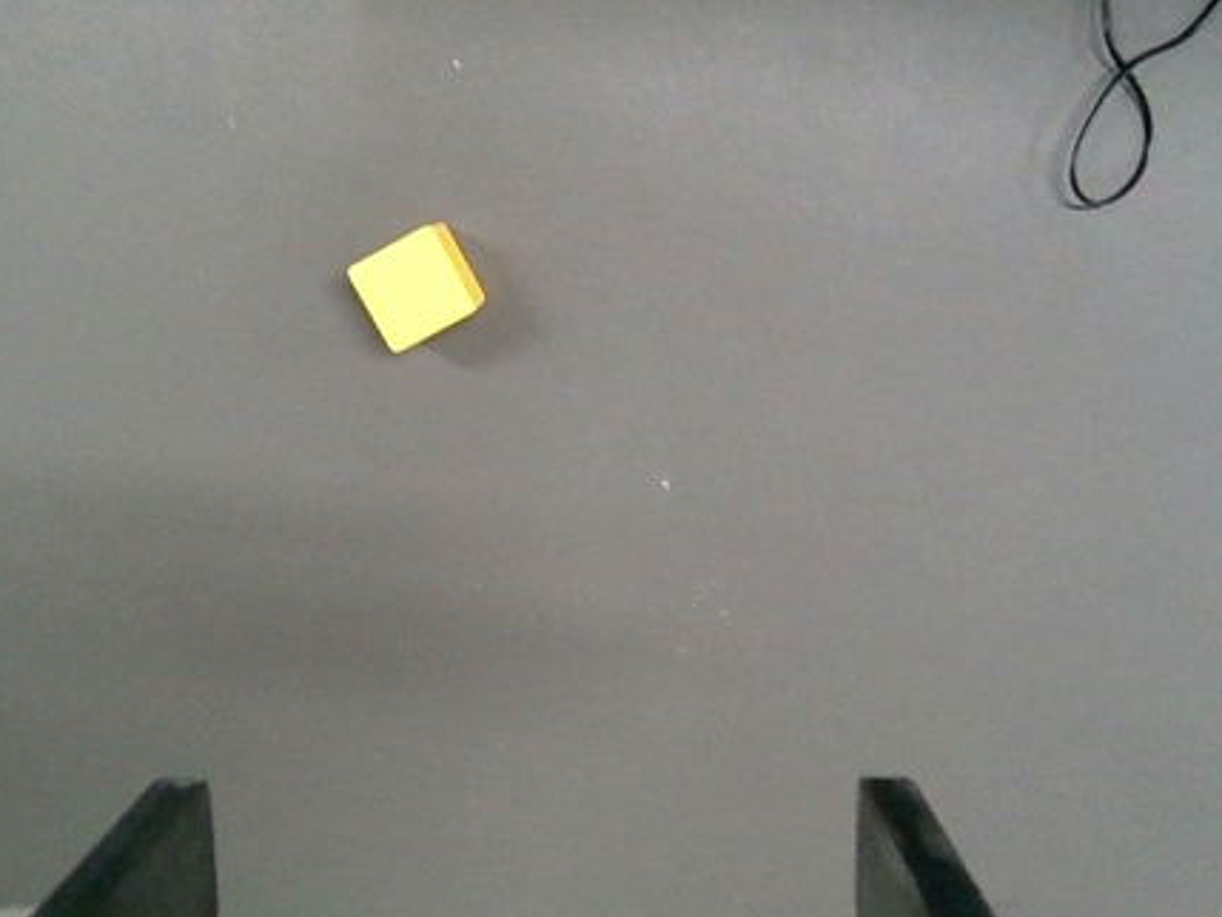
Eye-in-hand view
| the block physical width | 5.5 cm |
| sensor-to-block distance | 56.2 cm |
